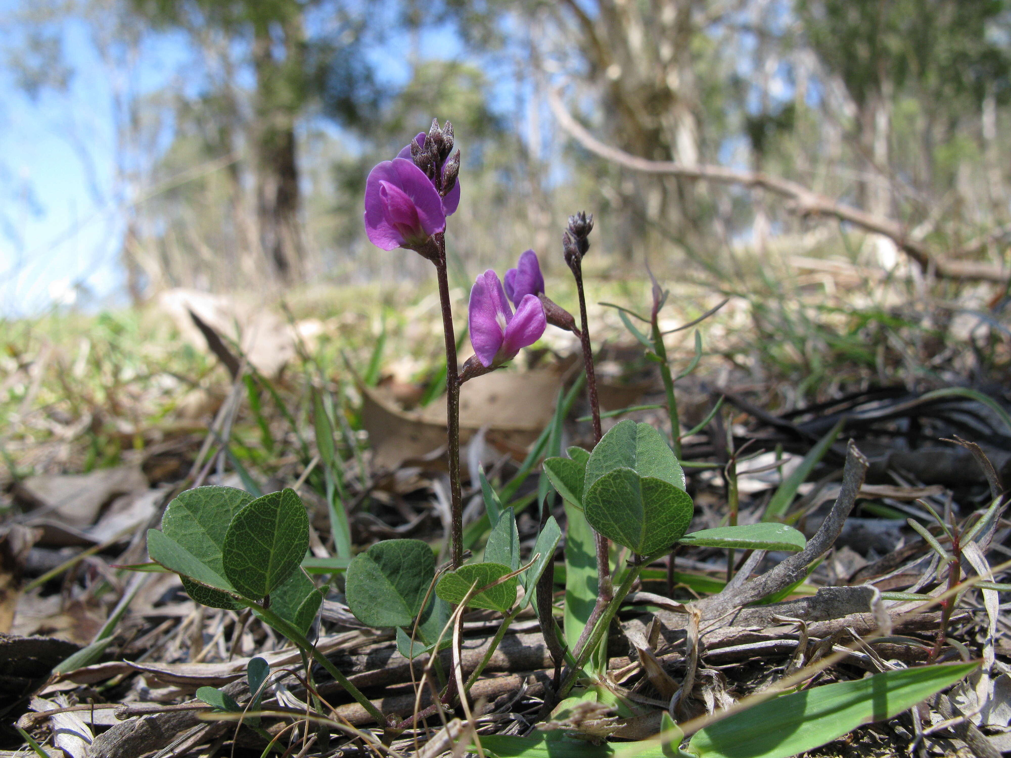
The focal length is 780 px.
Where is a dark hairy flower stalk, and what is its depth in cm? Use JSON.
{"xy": [423, 232], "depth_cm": 10.1}
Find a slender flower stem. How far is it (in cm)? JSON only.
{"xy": [597, 436], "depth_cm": 11.3}
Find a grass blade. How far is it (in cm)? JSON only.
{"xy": [800, 475], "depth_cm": 14.9}
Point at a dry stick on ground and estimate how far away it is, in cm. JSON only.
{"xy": [805, 555], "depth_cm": 10.8}
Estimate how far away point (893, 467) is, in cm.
16.7
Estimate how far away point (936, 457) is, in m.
0.163
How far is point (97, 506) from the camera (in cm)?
21.0
